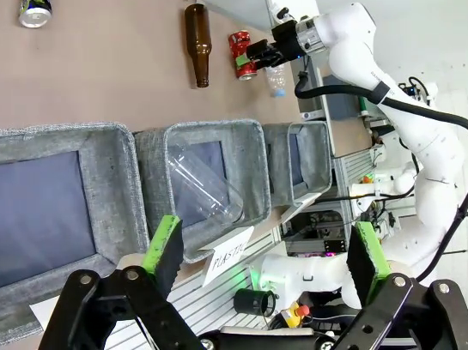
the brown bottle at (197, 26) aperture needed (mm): 53
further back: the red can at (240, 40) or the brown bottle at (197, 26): red can
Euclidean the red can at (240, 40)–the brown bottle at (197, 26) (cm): 17.5
